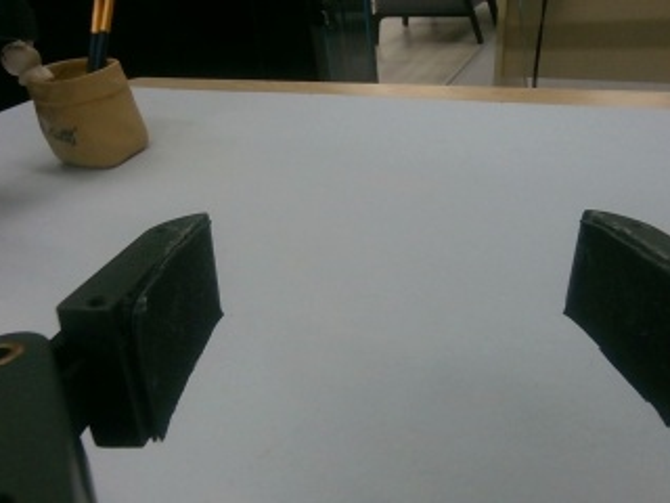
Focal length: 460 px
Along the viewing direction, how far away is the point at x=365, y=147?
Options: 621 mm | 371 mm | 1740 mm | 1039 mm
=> 371 mm
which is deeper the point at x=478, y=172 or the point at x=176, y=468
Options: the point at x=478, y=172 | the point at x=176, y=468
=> the point at x=478, y=172
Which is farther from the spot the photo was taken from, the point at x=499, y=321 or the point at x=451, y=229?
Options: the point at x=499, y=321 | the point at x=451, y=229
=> the point at x=451, y=229
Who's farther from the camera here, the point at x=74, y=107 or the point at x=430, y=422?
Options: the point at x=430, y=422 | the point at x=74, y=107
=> the point at x=74, y=107
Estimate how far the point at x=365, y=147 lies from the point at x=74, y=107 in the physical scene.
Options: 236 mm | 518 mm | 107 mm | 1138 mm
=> 236 mm
